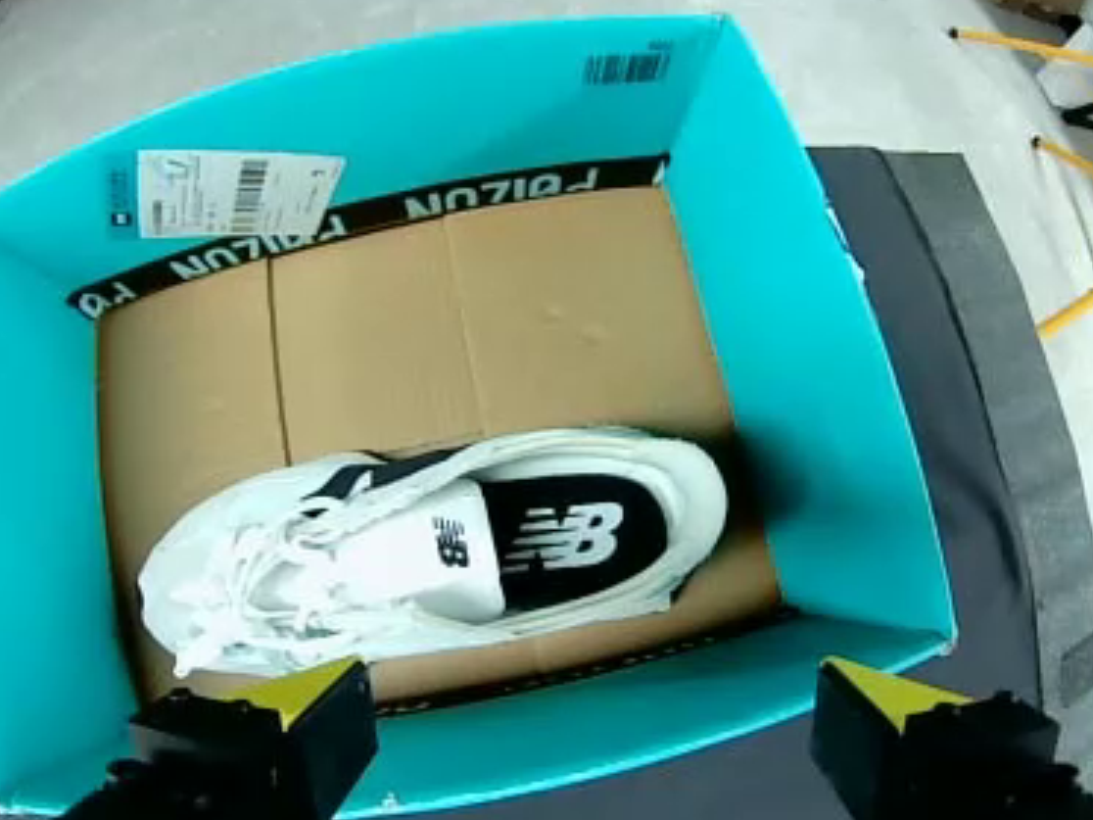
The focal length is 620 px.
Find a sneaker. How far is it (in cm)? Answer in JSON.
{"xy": [542, 530], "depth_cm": 27.9}
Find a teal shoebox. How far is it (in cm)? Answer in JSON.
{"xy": [445, 124], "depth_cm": 26.7}
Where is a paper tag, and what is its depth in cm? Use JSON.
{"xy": [195, 192], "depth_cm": 24.7}
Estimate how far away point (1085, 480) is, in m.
1.27
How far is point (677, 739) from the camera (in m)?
0.17
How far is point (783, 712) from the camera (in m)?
0.17
